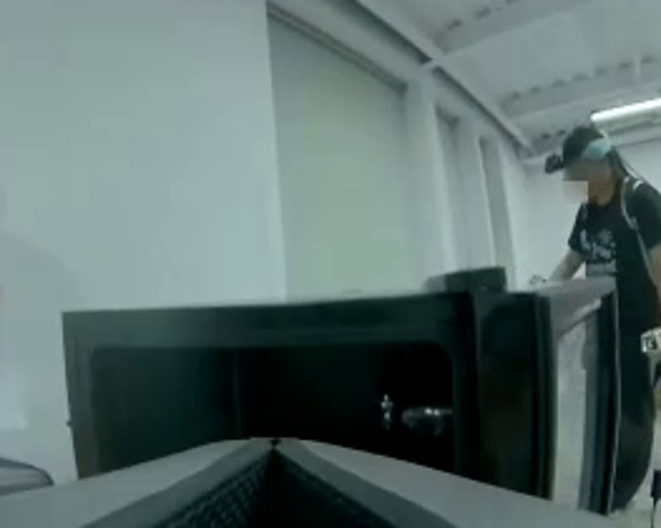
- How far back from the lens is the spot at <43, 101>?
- 82.1 cm.
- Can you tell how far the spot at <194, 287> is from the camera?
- 116.6 cm.
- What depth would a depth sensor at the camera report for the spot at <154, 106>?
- 109.1 cm.
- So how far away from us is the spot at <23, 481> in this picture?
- 10.7 cm.
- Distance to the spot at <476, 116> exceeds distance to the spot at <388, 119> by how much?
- 101.4 cm.
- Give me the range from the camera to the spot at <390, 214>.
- 244.7 cm.
